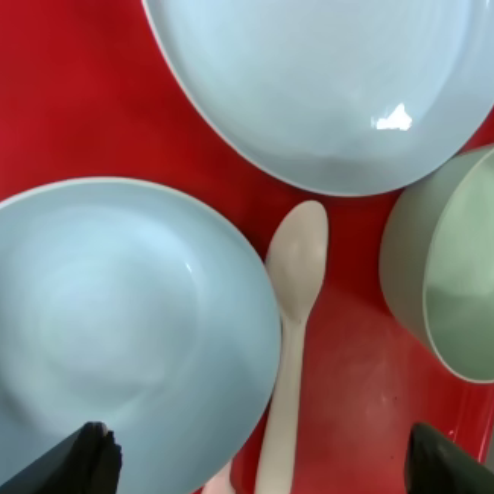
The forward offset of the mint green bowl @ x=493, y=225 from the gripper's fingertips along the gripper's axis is 18.9 centimetres.
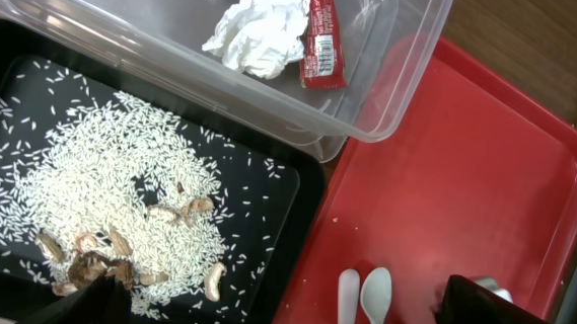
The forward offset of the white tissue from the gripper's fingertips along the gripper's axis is 21.0 centimetres.
